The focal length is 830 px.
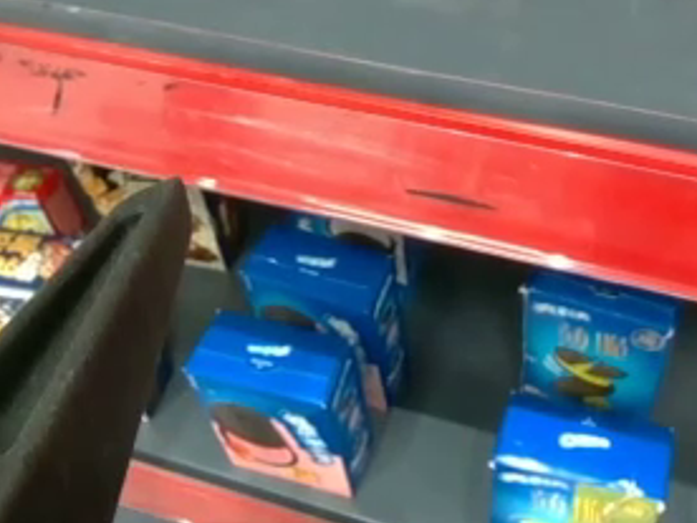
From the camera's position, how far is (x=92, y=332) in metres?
0.092

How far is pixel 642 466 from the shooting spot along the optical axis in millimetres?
455

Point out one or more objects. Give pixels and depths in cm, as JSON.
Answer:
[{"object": "red strip", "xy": [405, 135], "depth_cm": 23.6}]

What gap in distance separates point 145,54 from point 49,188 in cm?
48.0

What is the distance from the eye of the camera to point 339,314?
56.5 centimetres

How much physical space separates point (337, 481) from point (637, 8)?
1.441ft

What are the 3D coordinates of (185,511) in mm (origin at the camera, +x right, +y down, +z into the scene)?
(-124, 196, 671)

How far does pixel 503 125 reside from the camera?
22.3 centimetres

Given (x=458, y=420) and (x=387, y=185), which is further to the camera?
(x=458, y=420)

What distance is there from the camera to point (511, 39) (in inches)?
9.52

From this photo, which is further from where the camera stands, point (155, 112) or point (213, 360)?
point (213, 360)

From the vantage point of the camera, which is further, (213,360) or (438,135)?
(213,360)

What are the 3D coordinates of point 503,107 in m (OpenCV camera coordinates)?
(0.045, -0.044, 0.230)

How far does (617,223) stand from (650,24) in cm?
6.5

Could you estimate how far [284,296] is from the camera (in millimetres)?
573

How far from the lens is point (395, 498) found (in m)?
0.606

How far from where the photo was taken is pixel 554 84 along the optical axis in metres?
0.227
